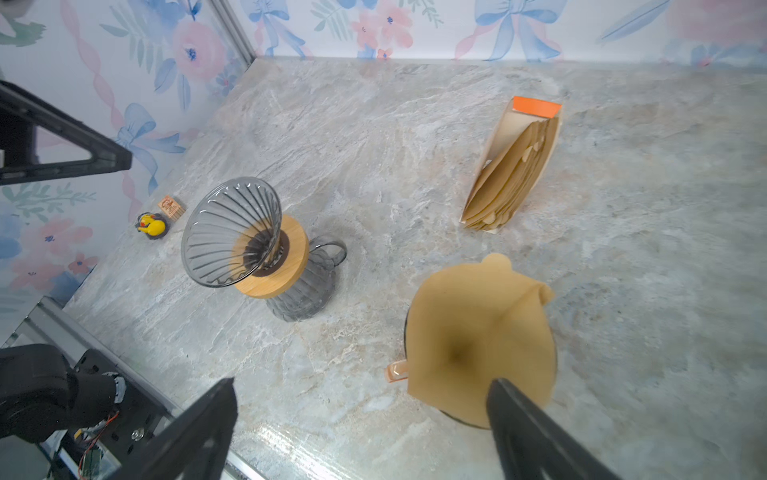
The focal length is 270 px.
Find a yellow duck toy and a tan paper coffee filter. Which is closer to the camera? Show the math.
Yellow duck toy: pixel (150, 224), depth ≈ 51.7 cm
Tan paper coffee filter: pixel (477, 335), depth ≈ 21.8 cm
Compare the depths: 21.8 < 51.7
Closer: tan paper coffee filter
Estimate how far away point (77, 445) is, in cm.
38.6
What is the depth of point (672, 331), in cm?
28.6
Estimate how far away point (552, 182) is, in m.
0.390
